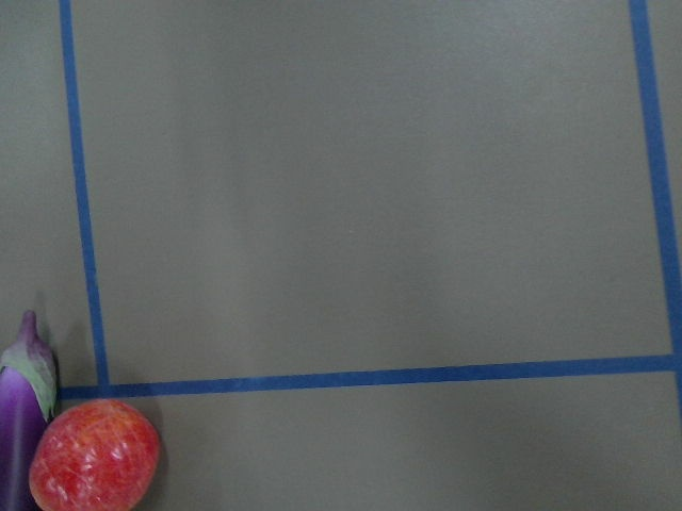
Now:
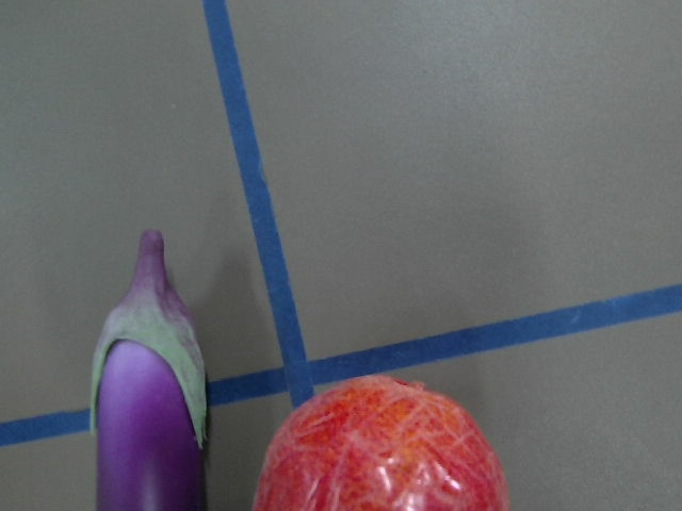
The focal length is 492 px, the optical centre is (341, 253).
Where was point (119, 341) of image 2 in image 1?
[5, 367]
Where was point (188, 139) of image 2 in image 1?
[63, 257]
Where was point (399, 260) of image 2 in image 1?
[157, 339]
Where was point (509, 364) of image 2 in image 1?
[203, 402]
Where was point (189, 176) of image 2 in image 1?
[61, 277]
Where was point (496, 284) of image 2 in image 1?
[202, 360]
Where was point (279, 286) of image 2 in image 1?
[99, 343]
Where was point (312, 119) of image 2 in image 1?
[124, 256]
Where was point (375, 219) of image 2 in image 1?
[148, 316]
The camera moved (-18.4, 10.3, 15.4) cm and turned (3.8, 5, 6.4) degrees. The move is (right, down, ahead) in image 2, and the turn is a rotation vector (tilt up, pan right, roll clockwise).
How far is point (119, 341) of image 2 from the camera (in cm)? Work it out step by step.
In image 1: (5, 367)
Lens distortion: small
With the camera's turn undone = (5, 367) rotated by (-3.8, -5, -6.4) degrees = (-52, 454)
Shift in x = -52 - 119 = -171 px
Pixels from centre = -52 - 341 = -393 px
Depth = (focal length × move right - pixels from centre × move ahead) / shift = (492 × (-18.4) - (-393) × 15.4) / (-171) = (-9052.8 - (-6052.2)) / (-171) = -3000.6 / (-171) = 17.5 cm
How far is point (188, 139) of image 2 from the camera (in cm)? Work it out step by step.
In image 1: (63, 257)
Lens distortion: small
With the camera's turn undone = (63, 257) rotated by (-3.8, -5, -6.4) degrees = (6, 326)
Shift in y = 326 - 139 = 187 px
Pixels from centre = 326 - 253 = 73 px
Depth = (focal length × move down - pixels from centre × move ahead) / shift = (492 × 10.3 - 73 × 15.4) / 187 = (5067.6 - 1124.2) / 187 = 3943.4 / 187 = 21.1 cm
